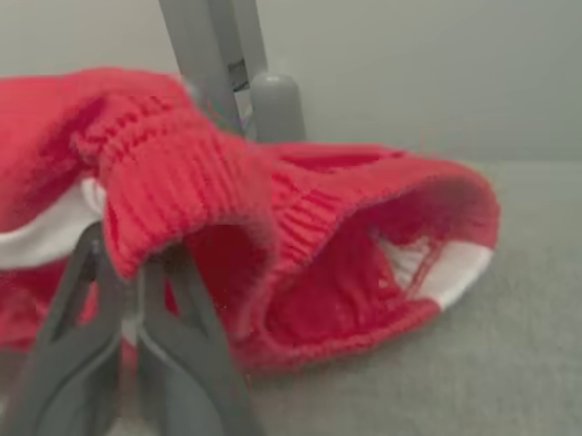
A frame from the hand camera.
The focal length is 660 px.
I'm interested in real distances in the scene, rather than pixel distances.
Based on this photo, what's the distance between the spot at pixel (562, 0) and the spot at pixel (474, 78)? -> It comes to 7.7 cm.
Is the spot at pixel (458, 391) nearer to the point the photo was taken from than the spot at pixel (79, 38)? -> yep
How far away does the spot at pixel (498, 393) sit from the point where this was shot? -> Estimated at 17.2 cm.
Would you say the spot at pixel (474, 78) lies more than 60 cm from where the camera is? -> nope
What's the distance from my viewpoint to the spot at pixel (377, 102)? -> Maybe 54.6 cm.
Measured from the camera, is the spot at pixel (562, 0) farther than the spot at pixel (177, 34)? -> nope
